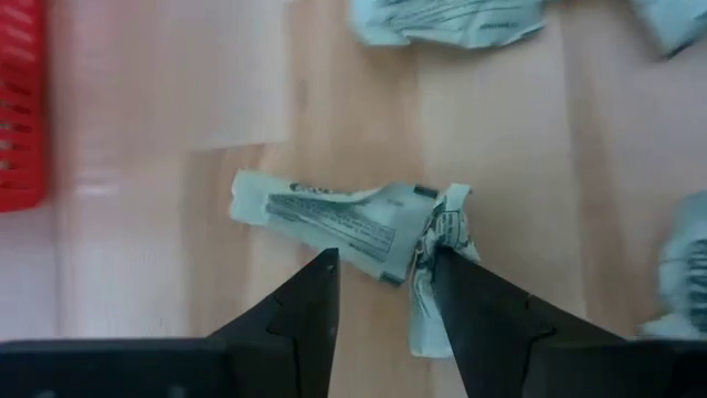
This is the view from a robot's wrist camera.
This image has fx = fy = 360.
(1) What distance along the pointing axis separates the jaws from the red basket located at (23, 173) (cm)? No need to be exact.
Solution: 3 centimetres
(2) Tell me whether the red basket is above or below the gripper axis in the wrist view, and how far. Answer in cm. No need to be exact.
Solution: up: 2 centimetres
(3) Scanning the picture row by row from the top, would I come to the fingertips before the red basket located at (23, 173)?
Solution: no
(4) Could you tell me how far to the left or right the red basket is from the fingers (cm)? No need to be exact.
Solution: left: 13 centimetres
